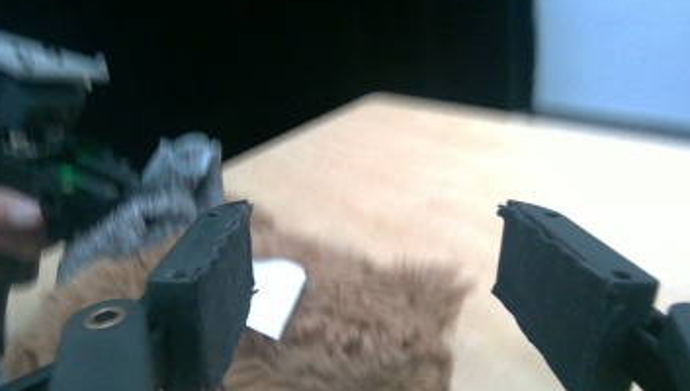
What depth does the camera see the surface at <628, 157> at (millimeters)? Just the number.

431

distance camera the surface at <536, 390>
(in millimeters) Just the number.

242

Camera-wise, the surface at <554, 327> or the surface at <518, 65>, which is closer?

surface at <554, 327>

Check: the surface at <427, 198> nearer than 800 millimetres to camera? Write 1 for yes and 0 for no.

1

Taking depth into account, what's the distance between the surface at <427, 198> and the surface at <628, 157> (millimeters)? Just the number.

205

Quick one: depth of the surface at <628, 233> (millimeters)? Just the number.

336

